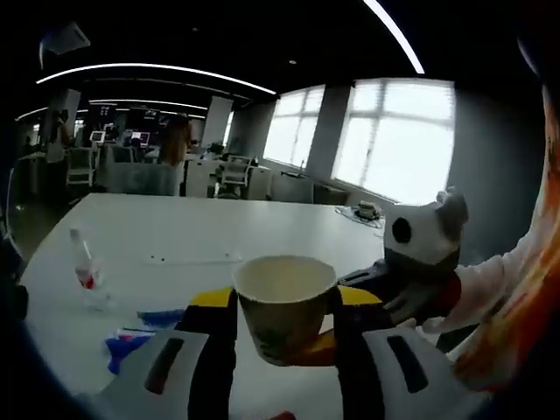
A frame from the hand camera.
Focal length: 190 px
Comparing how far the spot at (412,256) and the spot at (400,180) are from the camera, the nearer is the spot at (412,256).
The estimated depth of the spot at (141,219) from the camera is 56 cm.
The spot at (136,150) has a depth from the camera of 197 cm.
